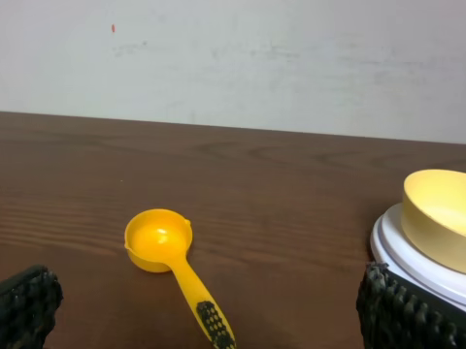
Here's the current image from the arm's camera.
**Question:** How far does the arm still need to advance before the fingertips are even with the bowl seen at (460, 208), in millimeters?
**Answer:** 202

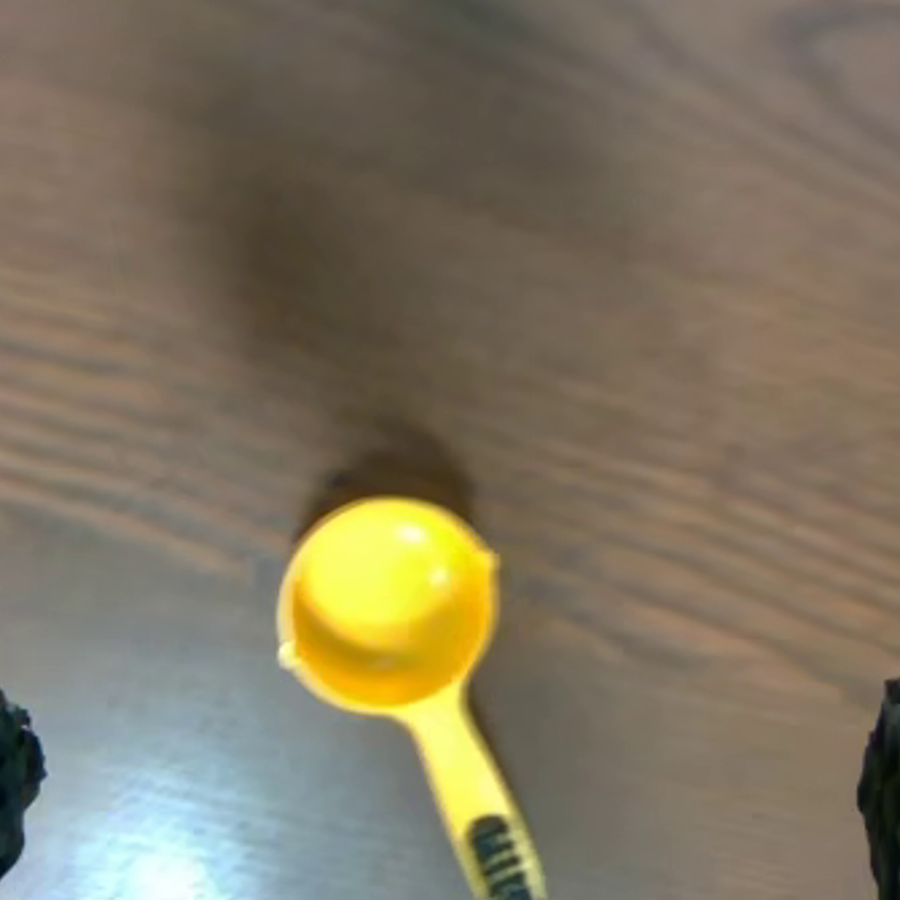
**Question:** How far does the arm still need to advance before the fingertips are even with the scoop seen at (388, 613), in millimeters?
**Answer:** 165

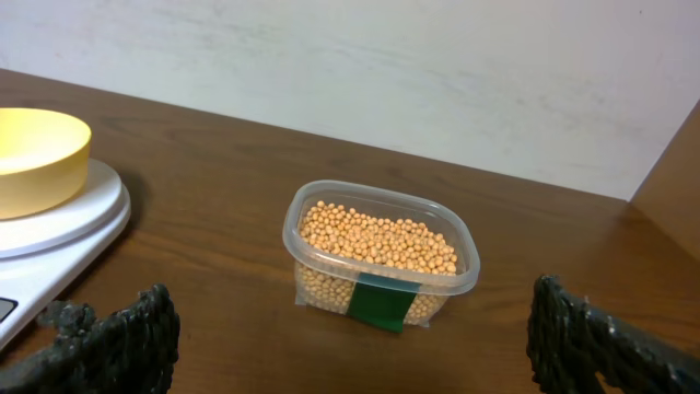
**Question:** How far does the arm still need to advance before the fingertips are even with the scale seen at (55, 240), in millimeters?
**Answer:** 153

